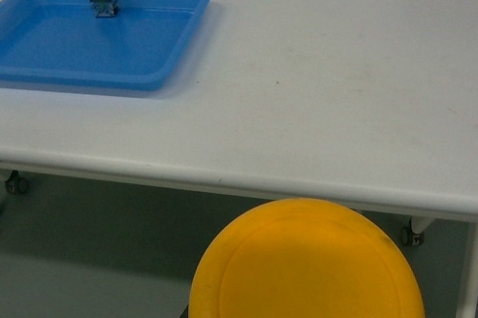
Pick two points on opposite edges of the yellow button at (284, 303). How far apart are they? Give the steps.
Actual size ≈ 4.0 cm
Opposite edges: (189, 303), (422, 303)
Apparent size = 422 − 189 = 233 px
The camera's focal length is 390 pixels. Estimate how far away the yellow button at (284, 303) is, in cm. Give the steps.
Depth = focal length × actual size ÷ apparent size = 390 × 4.0 ÷ 233 = 6.7 cm
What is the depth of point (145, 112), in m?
0.456
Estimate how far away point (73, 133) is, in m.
0.437
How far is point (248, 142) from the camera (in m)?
0.419
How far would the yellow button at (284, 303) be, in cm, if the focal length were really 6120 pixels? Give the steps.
Depth = focal length × actual size ÷ apparent size = 6120 × 4.0 ÷ 233 = 105.1 cm
